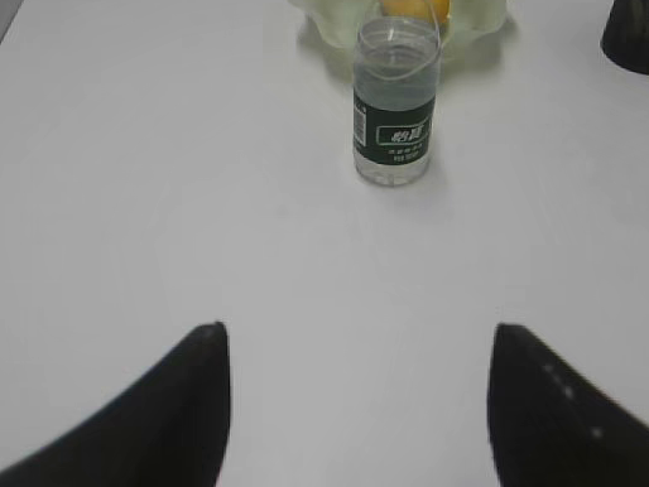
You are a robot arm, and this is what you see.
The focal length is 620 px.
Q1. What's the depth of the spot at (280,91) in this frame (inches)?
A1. 21.3 in

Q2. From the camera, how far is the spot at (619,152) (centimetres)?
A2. 47.9 cm

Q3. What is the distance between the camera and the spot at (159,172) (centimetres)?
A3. 48.8 cm

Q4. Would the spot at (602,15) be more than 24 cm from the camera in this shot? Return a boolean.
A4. true

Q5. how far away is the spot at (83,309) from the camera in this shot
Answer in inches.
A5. 16.3 in

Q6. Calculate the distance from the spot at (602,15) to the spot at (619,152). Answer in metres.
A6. 0.192 m

